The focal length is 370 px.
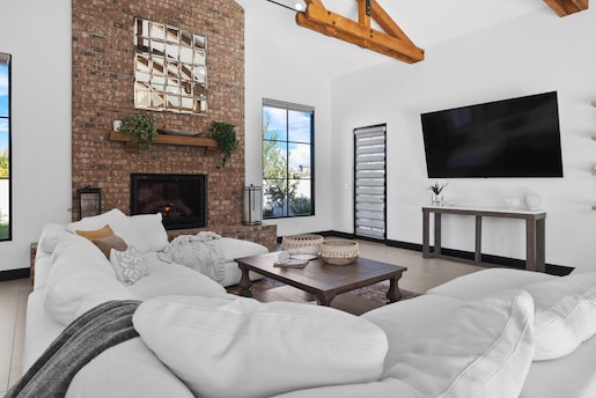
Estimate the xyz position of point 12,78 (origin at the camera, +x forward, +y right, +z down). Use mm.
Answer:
(4329, -3323, -1412)

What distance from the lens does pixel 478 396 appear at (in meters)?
0.65

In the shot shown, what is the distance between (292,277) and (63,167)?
3.58 meters

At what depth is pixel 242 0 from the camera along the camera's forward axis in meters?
6.08

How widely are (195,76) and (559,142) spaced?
505 cm

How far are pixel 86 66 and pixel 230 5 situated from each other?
2590mm

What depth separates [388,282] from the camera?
4.12m

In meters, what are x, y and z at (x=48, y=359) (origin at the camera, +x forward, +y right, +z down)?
(1.07, -0.69, 0.44)

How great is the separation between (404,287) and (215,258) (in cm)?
200

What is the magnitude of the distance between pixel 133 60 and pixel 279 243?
12.0 ft

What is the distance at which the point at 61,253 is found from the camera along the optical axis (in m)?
1.84

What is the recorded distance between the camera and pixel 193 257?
3.77 metres

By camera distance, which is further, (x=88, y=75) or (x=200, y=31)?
(x=200, y=31)

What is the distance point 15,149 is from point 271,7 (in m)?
4.16

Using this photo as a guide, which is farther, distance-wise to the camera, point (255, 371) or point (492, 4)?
point (492, 4)

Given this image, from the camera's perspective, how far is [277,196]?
6.88 m

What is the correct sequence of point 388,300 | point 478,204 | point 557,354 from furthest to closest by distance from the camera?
point 478,204
point 388,300
point 557,354

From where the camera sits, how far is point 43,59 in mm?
4523

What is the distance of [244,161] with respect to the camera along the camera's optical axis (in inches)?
248

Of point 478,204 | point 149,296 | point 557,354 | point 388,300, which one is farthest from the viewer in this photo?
point 478,204

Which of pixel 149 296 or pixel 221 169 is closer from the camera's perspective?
pixel 149 296

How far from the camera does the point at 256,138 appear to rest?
6.47m

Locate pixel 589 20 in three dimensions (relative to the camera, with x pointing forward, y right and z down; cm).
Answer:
(400, 328, -201)
